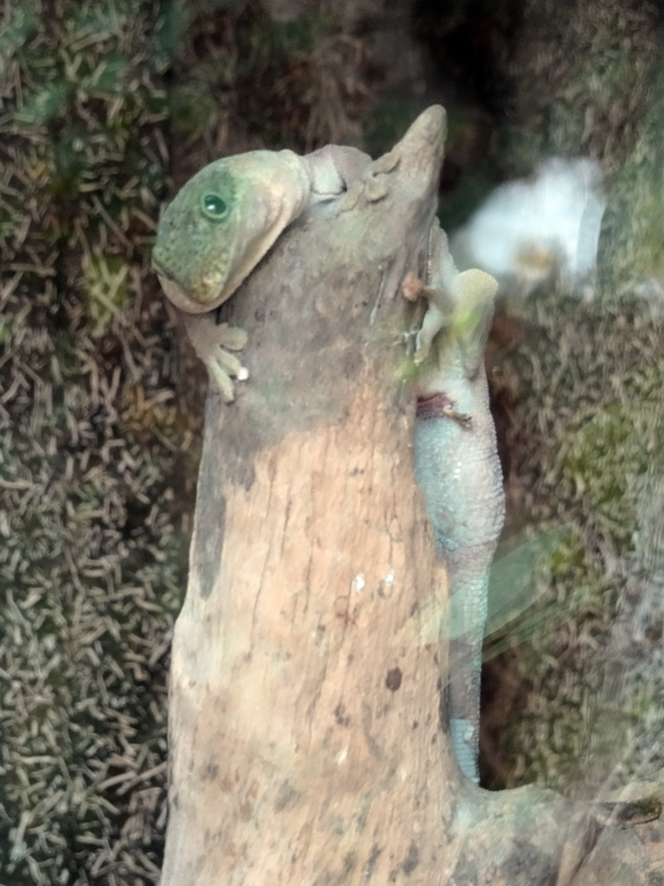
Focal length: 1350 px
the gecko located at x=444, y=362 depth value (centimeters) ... 37.1
